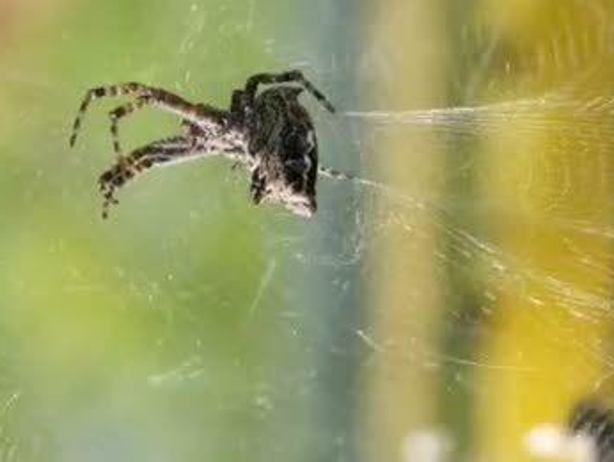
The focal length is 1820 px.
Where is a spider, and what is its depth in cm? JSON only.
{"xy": [226, 134], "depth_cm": 16.6}
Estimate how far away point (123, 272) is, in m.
0.178
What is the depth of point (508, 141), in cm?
15.9
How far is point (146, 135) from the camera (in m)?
0.174
